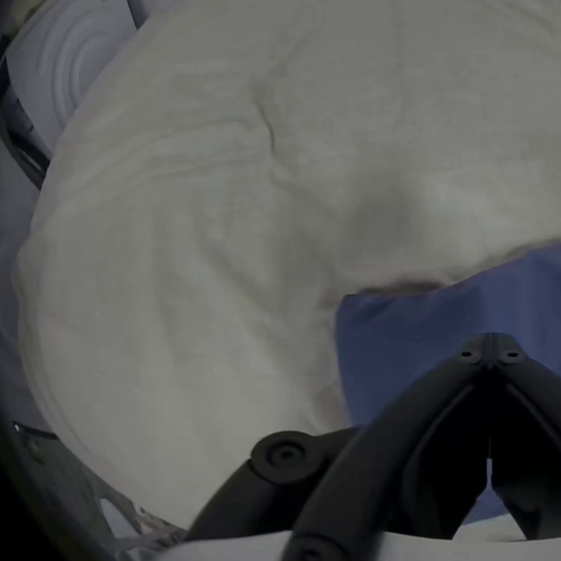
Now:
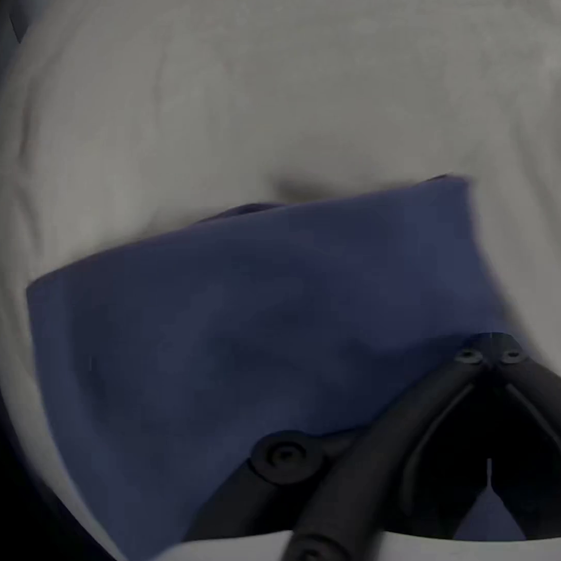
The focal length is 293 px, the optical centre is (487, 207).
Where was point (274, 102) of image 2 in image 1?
out of view
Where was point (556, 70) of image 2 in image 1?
out of view
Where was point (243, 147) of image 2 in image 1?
out of view
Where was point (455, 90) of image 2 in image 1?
out of view
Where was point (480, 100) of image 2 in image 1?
out of view
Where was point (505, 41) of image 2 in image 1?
out of view
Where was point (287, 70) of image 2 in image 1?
out of view
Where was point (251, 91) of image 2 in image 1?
out of view
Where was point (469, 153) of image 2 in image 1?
out of view
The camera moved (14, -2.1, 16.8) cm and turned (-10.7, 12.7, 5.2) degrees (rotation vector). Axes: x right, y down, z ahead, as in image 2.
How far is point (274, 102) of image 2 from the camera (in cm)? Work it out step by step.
Same point in image 1: out of view, so can't triangulate
Depth ≈ 10.9 cm
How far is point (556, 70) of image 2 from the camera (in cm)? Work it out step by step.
Same point in image 1: out of view, so can't triangulate
Depth ≈ 18.8 cm
